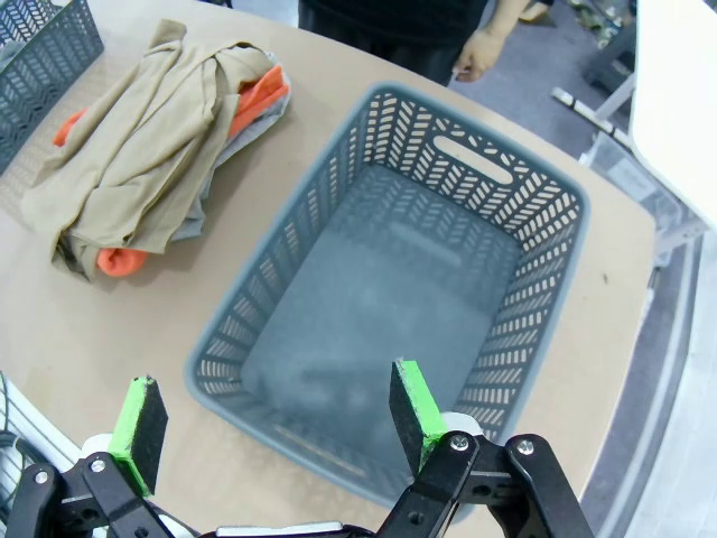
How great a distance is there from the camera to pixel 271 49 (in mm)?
487

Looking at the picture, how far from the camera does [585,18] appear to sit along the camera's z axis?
187.2cm

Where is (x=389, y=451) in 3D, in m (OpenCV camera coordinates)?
(0.031, 0.164, 0.367)

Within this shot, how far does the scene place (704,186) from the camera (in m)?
0.526

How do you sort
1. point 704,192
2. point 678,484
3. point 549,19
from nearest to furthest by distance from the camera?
point 704,192
point 678,484
point 549,19

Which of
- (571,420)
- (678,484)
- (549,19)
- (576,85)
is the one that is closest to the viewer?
(571,420)

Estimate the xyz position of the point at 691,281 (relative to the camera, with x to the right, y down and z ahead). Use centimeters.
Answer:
(150.4, 1.1, 139.7)

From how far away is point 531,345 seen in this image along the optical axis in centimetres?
29.7

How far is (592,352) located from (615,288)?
0.090 metres

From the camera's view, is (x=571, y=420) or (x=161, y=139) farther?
(x=571, y=420)

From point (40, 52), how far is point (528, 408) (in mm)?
745

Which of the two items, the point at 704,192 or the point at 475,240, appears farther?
the point at 704,192

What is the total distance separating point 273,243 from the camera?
0.989 feet

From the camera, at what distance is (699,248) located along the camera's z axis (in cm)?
145.3

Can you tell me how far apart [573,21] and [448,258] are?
245.6 centimetres

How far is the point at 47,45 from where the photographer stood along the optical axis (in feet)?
1.196

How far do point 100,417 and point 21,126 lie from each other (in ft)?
1.366

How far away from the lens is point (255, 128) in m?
0.426

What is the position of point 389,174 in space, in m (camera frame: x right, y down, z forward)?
(0.036, -0.117, 0.444)

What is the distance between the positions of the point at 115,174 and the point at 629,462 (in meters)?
1.688

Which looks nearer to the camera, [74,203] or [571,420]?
[74,203]

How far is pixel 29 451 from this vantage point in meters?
0.329

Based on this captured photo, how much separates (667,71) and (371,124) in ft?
2.486
